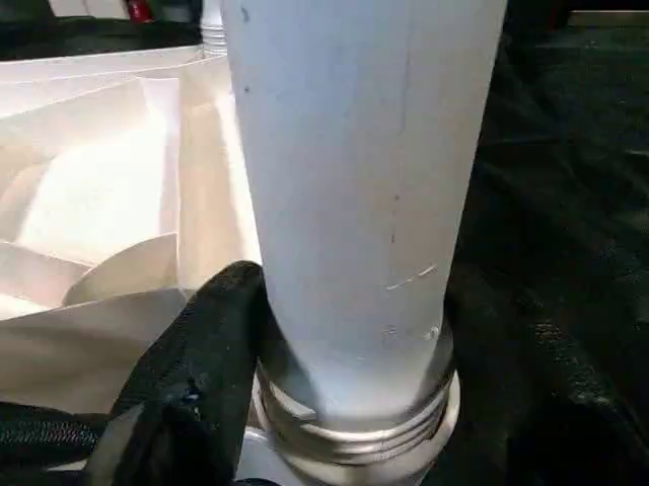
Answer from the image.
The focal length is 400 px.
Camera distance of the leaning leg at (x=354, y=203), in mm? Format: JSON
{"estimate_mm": 53}

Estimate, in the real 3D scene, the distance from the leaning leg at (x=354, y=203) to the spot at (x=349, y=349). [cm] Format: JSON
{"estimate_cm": 2.8}

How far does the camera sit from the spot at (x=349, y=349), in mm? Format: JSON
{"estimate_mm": 68}

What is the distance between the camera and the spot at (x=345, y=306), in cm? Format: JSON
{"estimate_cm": 6.3}

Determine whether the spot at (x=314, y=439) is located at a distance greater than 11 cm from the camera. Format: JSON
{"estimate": false}

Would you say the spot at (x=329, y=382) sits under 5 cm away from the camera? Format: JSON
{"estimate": false}

